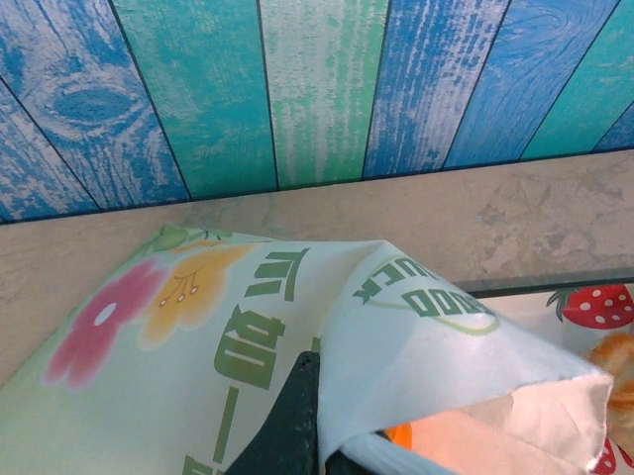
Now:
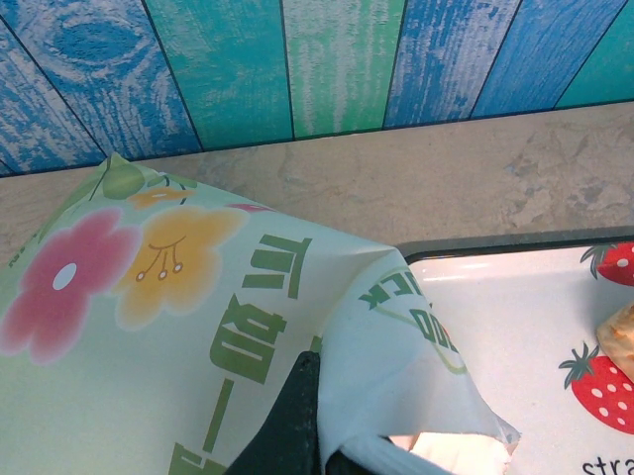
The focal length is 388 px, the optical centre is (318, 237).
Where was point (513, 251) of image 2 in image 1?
[484, 297]
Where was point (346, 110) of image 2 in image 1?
[327, 162]
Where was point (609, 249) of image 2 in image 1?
[572, 294]
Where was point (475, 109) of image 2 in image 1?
[447, 161]
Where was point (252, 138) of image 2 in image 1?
[238, 187]
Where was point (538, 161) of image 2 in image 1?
[505, 210]
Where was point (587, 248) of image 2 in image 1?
[552, 293]
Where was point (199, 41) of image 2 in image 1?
[190, 104]
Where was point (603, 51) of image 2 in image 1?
[558, 112]
